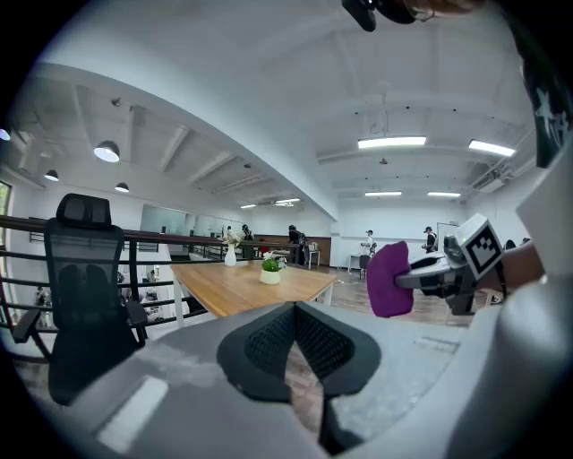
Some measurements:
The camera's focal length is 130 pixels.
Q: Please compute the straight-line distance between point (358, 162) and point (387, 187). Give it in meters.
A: They're about 1.94 m apart.
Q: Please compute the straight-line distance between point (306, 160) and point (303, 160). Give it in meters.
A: They're about 0.21 m apart.
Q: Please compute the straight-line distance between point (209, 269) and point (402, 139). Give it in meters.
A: They're about 3.11 m apart.
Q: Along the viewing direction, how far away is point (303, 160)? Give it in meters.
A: Looks like 2.82 m.
